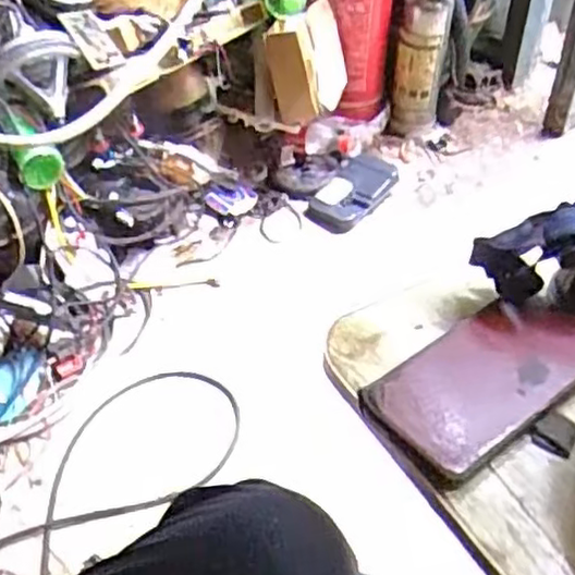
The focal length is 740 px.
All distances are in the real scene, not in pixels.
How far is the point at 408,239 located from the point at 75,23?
0.680m

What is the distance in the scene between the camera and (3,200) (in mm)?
1101

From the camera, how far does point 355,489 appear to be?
3.349 feet

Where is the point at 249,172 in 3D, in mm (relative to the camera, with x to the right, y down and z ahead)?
(-70, -214, 1364)

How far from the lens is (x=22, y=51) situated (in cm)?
107.5

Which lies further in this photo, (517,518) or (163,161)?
(163,161)

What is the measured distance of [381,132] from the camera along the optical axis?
1.498m

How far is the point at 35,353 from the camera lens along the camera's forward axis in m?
1.085

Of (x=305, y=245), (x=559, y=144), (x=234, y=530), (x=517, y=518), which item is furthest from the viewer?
(x=559, y=144)

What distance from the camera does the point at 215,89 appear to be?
4.179 feet

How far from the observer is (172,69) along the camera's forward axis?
118.5 centimetres

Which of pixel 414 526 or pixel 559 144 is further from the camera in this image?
pixel 559 144

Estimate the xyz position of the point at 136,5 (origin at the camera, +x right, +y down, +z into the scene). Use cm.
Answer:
(-25.9, -48.3, 123.6)

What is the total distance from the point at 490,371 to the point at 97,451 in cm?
67.4

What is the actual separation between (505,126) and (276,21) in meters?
0.571

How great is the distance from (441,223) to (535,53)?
0.536 m

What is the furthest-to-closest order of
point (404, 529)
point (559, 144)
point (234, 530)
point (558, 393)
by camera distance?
point (559, 144) → point (404, 529) → point (558, 393) → point (234, 530)

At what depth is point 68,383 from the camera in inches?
42.62

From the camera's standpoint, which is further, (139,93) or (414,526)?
(139,93)

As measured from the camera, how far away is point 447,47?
142.7 centimetres

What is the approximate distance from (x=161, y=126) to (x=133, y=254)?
0.228 m

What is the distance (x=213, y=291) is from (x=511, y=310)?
2.487 ft

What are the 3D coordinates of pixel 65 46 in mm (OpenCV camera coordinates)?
(-333, -362, 1077)
